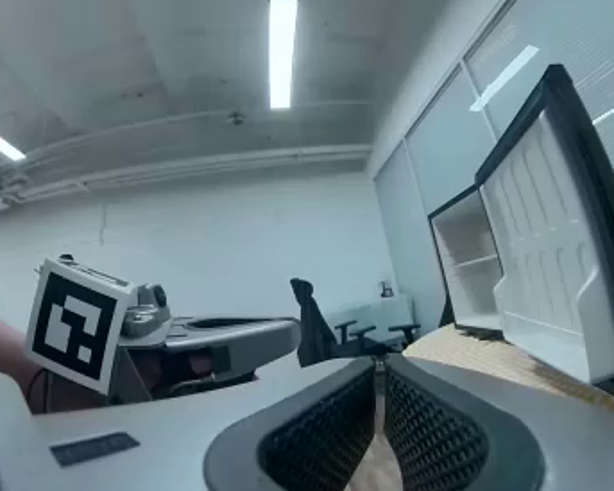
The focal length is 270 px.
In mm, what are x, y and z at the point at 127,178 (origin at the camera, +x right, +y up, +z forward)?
(-2345, 810, 3322)

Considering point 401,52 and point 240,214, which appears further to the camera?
point 240,214

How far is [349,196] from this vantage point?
12.116 feet

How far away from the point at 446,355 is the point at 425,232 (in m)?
1.94

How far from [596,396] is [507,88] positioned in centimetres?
163.3

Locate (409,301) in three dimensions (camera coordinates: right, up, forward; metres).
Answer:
(1.177, -0.687, 3.016)

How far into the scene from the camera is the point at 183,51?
259.8 cm

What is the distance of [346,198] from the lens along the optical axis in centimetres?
369.1

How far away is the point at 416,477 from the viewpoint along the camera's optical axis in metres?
0.07

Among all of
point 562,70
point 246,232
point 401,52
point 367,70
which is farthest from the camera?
point 246,232

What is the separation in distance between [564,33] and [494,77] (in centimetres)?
53.7

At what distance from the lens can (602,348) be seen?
195mm

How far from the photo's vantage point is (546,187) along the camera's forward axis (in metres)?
0.30

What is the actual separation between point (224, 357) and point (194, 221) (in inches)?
149.57

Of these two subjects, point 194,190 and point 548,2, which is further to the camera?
point 194,190

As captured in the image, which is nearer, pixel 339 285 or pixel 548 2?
pixel 548 2

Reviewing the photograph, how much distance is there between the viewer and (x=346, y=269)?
3.53 metres

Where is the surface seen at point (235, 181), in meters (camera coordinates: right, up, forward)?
(-1.002, 0.856, 3.746)

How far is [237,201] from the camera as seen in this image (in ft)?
12.15

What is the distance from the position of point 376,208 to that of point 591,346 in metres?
3.57

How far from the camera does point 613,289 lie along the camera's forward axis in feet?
0.60

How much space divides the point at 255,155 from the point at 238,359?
3.40 meters

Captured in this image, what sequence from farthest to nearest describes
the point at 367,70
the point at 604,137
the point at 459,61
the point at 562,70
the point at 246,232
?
the point at 246,232 → the point at 367,70 → the point at 459,61 → the point at 604,137 → the point at 562,70
